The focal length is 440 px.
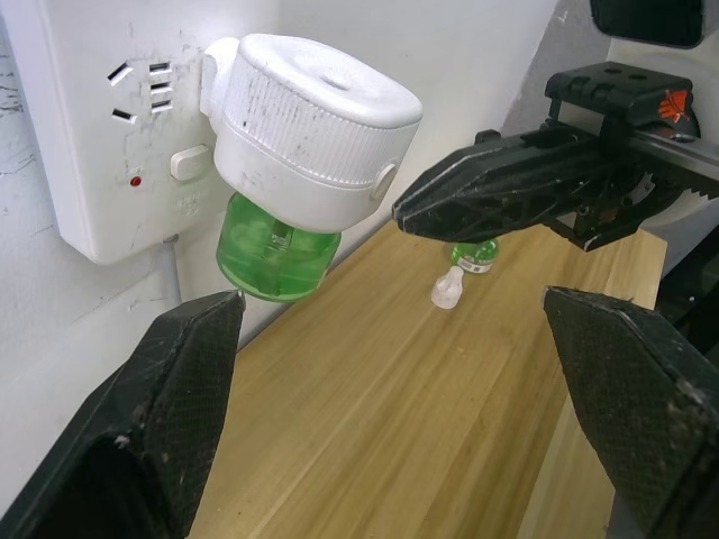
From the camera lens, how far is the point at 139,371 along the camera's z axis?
0.216 ft

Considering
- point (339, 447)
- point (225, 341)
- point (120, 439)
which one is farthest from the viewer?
point (339, 447)

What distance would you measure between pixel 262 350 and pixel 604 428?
30.7cm

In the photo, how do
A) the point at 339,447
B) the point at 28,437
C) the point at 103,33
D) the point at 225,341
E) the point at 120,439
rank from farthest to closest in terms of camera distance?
1. the point at 339,447
2. the point at 28,437
3. the point at 103,33
4. the point at 225,341
5. the point at 120,439

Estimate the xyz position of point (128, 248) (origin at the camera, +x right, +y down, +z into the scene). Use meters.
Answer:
(-0.084, -0.007, 0.163)

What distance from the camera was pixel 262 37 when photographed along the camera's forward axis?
126 mm

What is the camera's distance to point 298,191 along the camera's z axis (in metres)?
0.124

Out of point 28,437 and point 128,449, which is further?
point 28,437

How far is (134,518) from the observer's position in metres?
0.060

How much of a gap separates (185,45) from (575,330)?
13.7 cm

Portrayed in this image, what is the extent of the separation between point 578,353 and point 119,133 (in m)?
0.138

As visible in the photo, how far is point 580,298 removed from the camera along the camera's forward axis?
9.2 cm

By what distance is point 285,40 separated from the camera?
131 millimetres

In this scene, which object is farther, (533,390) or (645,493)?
(533,390)

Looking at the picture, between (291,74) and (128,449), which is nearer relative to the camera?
(128,449)

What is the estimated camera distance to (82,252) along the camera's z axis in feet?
0.501

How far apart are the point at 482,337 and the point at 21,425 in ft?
1.104

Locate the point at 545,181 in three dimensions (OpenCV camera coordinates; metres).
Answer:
(0.057, -0.026, 0.133)

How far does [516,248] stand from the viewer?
1.664ft

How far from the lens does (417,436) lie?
1.072 ft

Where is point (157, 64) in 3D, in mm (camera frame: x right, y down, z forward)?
(-60, -62, 134)

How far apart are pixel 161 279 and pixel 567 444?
0.316 m

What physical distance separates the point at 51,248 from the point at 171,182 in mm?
52
